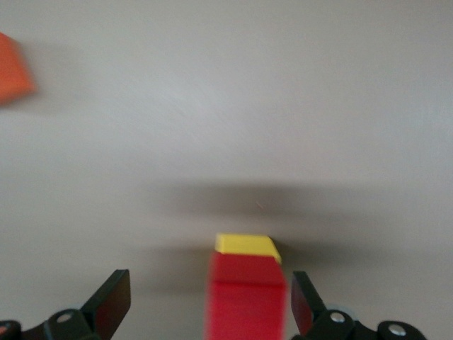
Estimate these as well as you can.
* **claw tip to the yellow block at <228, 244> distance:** 8.1 centimeters
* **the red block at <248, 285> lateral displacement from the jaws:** 2.3 centimeters right
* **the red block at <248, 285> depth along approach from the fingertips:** 1.0 centimeters
